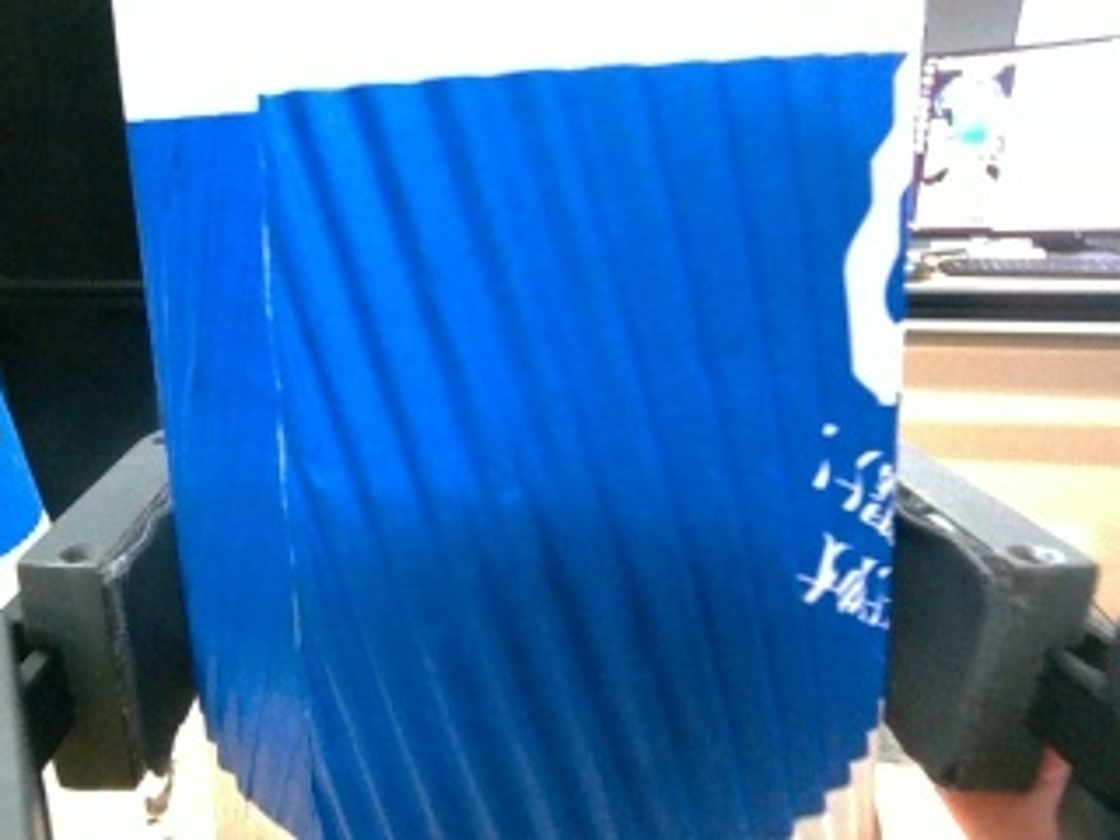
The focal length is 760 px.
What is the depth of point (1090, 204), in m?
1.472
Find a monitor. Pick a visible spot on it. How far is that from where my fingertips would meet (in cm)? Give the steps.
Where the fingertips would meet: pixel (509, 463), depth ≈ 11.2 cm
Monitor: pixel (1055, 120), depth ≈ 143.8 cm
Forward = object depth - fingertip depth = 143.8 - 11.2 = 132.6 cm
Right of the fingertips ≈ 114.6 cm
Down from the fingertips ≈ -57.5 cm
Straight-line distance = √(forward² + right² + down²) = √(132.6² + 114.6² + (-57.5)²) = 184.5 cm
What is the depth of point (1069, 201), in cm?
148.0
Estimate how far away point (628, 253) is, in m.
0.048
